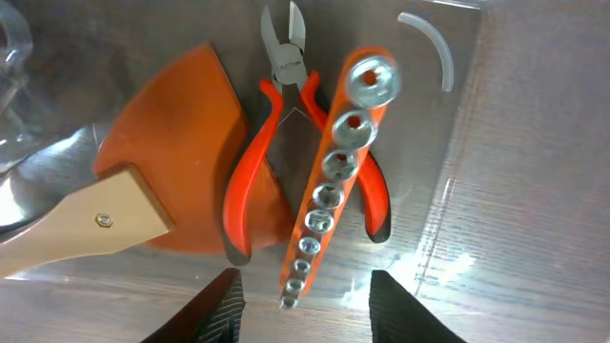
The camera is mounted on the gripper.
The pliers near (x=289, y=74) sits 9 centimeters from the gripper's fingertips.
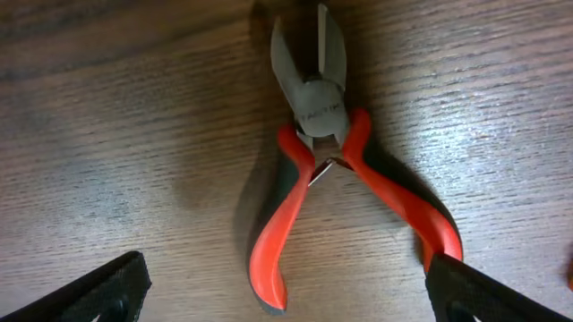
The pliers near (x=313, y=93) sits 6 centimeters from the gripper's fingertips.
